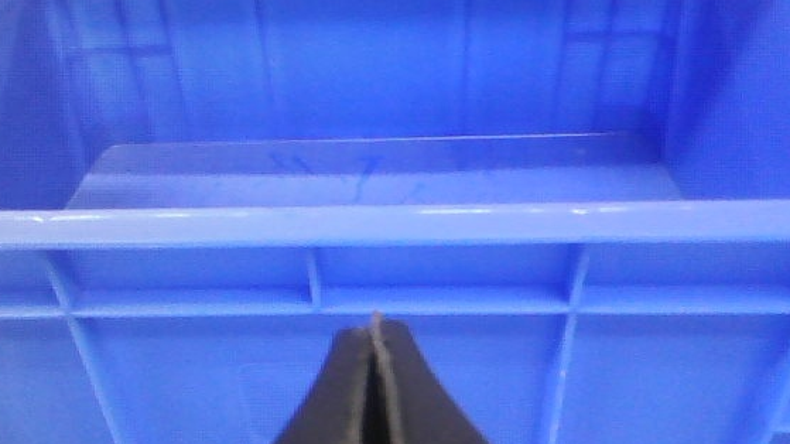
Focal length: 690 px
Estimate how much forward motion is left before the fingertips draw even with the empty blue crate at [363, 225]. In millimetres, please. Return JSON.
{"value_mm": 61}

